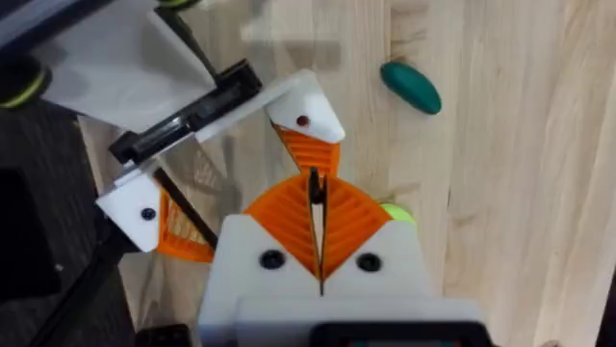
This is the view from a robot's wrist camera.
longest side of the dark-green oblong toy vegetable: 9.0 cm.
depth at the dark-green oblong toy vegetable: 40.9 cm.
